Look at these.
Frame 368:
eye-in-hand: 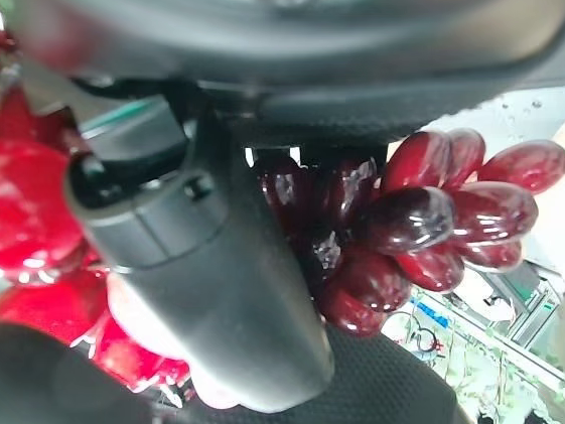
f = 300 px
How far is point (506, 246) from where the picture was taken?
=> 8.9 centimeters.
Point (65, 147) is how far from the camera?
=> 7.4 centimeters.
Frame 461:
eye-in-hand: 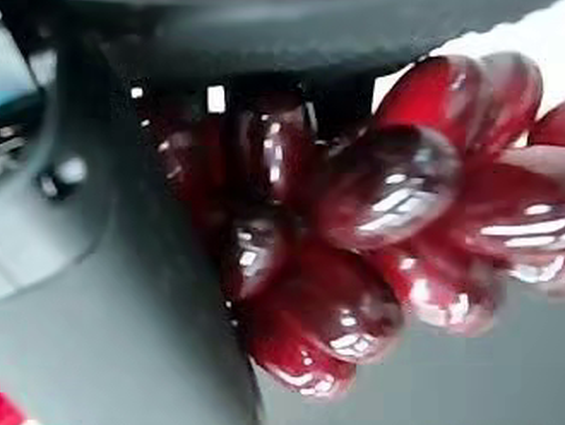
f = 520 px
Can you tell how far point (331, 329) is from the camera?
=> 9.8 centimeters.
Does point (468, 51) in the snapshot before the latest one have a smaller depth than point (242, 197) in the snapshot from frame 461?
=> Yes.
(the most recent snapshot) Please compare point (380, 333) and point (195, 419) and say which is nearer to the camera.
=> Point (195, 419).
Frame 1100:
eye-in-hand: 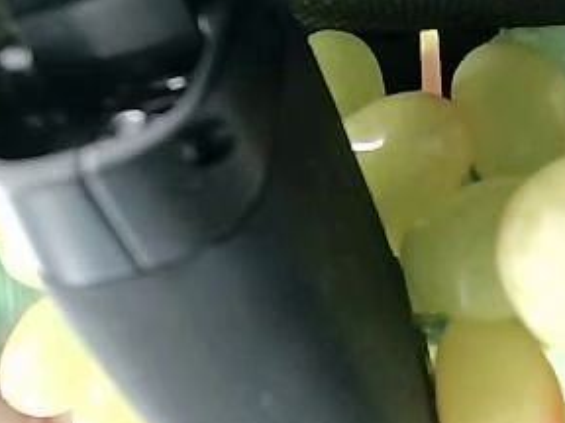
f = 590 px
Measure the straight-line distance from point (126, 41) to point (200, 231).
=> 1.8 centimeters.
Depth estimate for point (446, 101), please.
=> 9.5 centimeters.
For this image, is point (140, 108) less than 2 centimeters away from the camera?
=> No.
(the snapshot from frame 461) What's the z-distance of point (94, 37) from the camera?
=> 6.1 centimeters.
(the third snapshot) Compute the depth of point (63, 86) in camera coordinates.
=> 5.9 centimeters.
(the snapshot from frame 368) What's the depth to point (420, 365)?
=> 13.7 centimeters.
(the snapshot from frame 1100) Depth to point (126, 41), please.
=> 5.6 centimeters.
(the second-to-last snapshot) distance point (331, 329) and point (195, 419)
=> 3.2 centimeters.
